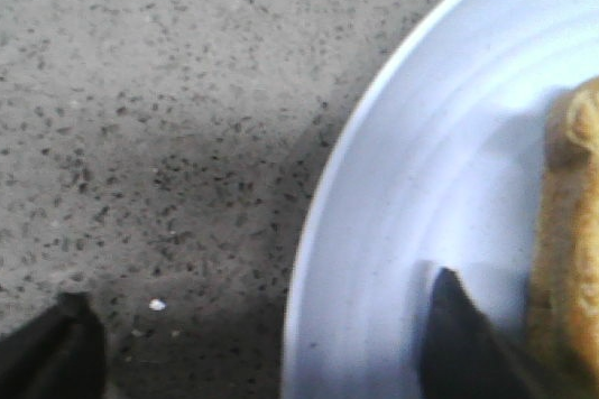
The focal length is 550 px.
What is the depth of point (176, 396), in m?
0.130
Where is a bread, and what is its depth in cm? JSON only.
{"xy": [580, 318], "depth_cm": 11.5}
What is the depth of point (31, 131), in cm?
13.9
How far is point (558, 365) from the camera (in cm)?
11.8
